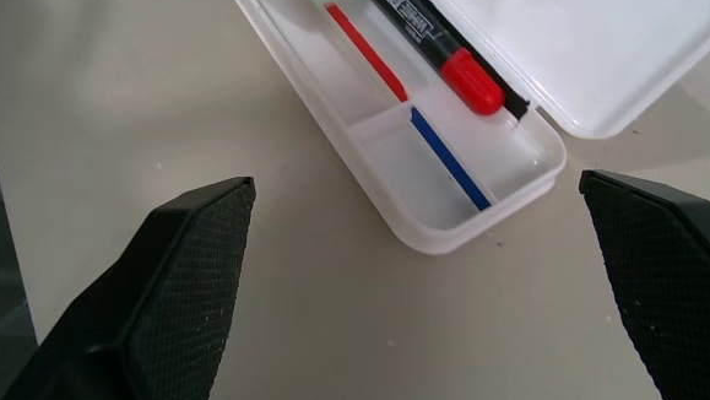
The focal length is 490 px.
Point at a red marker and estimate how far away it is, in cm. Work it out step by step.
Position in the image: (432, 39)
Edge pixels: (412, 43), (436, 21)
Apparent span = √((436 − 412)² + (43 − 21)²) = 33 px
Physical span ≈ 1.7 cm
Depth = focal length × physical span ÷ apparent span = 490 × 1.7 ÷ 33 = 25.2 cm
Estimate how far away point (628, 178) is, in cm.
9.2
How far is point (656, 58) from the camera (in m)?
0.200
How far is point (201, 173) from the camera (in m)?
0.194
